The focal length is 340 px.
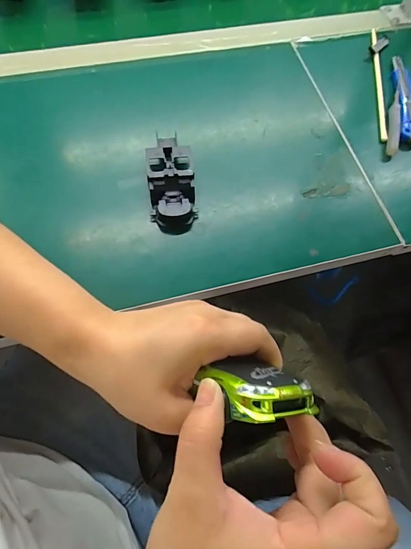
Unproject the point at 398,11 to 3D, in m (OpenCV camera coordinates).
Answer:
(0.253, -0.344, 0.454)

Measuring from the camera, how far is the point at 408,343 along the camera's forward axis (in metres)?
0.844

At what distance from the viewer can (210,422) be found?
162 mm

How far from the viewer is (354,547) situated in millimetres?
134

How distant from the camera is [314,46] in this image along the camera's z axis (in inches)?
17.07

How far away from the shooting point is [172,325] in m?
0.198

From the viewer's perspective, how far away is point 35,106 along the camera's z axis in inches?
16.64

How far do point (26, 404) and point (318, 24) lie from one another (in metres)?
0.595

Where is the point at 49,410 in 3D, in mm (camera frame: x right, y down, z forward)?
(-186, 162, 401)

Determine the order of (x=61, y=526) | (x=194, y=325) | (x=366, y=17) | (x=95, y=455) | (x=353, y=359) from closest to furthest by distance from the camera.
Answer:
(x=194, y=325) → (x=61, y=526) → (x=95, y=455) → (x=366, y=17) → (x=353, y=359)

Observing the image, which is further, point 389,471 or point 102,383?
point 389,471

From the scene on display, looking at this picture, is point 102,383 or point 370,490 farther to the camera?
point 102,383

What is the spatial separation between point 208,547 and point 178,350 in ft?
0.291

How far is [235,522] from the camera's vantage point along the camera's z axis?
0.145 m

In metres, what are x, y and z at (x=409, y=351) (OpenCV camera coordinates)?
(0.507, 0.191, 0.843)

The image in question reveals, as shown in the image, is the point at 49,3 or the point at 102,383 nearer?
the point at 102,383

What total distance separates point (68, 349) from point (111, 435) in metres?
0.243

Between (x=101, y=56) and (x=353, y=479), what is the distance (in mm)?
493

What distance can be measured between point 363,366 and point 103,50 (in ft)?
3.045

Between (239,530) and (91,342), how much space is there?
121mm

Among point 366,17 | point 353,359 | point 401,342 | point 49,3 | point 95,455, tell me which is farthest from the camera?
point 353,359

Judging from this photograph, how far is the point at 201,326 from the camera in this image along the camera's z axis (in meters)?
0.194

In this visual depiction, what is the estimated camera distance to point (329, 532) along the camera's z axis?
0.450 ft
